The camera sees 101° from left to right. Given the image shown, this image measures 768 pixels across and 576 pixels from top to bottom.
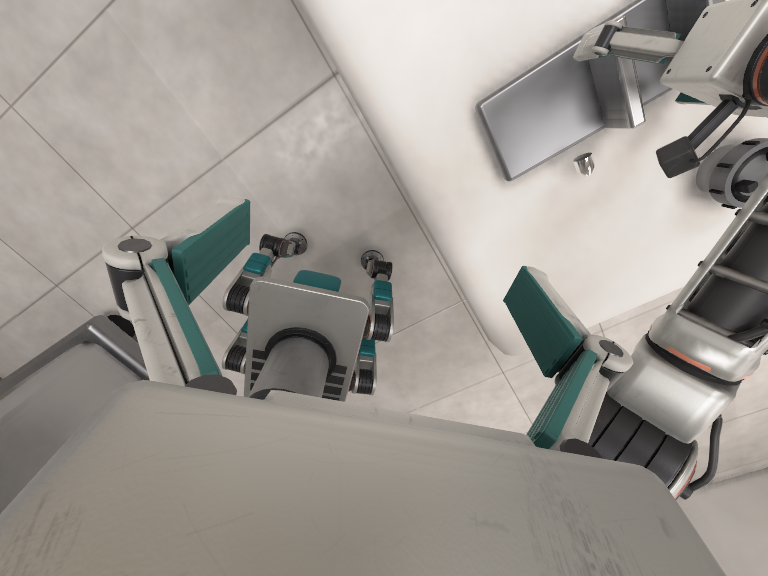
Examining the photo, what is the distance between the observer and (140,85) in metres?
1.06

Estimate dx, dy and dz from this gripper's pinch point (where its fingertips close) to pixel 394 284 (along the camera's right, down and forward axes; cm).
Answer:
(4.5, 0.3, 123.0)

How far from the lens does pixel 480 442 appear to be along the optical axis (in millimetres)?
55

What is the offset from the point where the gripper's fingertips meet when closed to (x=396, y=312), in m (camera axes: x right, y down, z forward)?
(0.056, 0.132, 1.297)

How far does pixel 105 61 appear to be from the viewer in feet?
3.38

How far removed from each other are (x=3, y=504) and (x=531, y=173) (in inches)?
64.39

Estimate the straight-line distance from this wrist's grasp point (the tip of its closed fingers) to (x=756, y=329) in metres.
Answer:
0.29

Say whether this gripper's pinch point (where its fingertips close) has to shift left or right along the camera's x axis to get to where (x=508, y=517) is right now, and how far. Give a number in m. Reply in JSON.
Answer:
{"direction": "right", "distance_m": 0.016}

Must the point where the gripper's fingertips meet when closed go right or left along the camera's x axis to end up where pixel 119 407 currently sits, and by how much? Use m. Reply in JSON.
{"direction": "left", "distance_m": 0.039}

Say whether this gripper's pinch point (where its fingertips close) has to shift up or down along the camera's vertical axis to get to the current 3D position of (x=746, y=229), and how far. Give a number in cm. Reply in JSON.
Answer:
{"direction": "up", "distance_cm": 2.7}

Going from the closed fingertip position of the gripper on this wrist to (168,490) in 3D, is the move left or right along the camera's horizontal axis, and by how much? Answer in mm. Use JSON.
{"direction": "left", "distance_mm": 28}

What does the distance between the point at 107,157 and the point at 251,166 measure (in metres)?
0.52

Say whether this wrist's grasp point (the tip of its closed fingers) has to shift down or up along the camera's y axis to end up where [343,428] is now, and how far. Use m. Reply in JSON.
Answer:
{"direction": "down", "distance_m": 0.041}

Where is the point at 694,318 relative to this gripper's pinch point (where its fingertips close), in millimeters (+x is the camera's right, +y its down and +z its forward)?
(258, 44, 94)

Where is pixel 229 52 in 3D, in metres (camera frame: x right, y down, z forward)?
(-0.496, -0.756, 1.019)

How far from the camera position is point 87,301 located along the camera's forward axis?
1.44m

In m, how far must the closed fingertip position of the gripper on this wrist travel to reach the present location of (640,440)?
0.30

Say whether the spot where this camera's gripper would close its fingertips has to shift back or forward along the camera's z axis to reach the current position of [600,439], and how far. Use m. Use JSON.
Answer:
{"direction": "forward", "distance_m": 0.124}

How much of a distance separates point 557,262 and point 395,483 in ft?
2.10

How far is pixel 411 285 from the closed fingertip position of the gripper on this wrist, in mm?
1238
